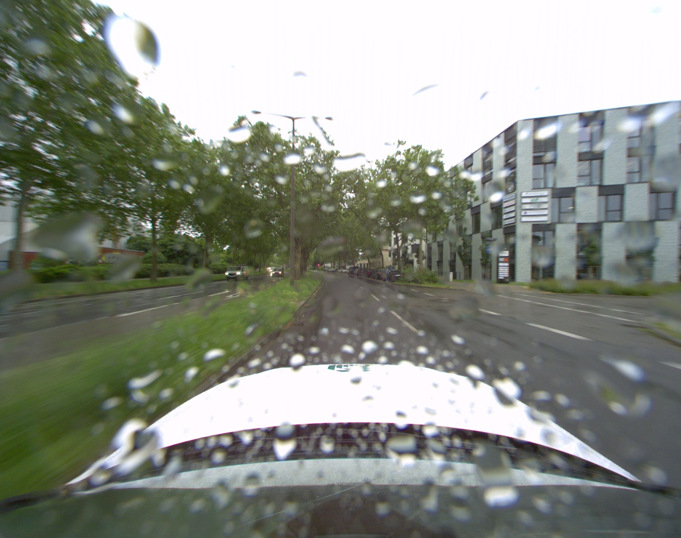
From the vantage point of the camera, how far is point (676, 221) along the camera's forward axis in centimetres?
2454

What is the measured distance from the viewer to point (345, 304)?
1095 cm

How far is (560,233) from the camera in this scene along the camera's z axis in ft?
88.5

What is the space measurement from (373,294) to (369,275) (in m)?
26.8

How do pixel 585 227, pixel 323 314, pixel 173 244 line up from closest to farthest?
1. pixel 323 314
2. pixel 585 227
3. pixel 173 244

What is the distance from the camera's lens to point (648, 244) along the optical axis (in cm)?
2241

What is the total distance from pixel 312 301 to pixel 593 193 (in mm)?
31956

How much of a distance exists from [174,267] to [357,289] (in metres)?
34.9

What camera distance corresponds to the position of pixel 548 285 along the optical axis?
1791 centimetres

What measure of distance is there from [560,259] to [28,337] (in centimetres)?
3665

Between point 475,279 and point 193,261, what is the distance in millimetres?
46505

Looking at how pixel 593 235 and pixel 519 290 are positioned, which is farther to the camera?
pixel 593 235

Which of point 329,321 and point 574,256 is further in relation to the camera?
point 574,256

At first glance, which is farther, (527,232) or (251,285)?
(527,232)

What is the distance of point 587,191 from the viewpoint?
86.4 feet

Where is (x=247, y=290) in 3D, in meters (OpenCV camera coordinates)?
(-6.65, 1.52, 17.29)

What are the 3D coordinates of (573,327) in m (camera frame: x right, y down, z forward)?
(5.83, 1.52, 6.51)

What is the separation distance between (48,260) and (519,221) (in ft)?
160

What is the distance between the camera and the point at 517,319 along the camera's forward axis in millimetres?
7593

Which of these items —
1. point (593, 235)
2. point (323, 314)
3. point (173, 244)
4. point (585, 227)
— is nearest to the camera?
point (323, 314)

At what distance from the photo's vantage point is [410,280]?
22.9 meters

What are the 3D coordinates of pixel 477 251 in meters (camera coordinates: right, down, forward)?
(18.12, -2.16, 34.98)

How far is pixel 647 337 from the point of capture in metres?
5.69
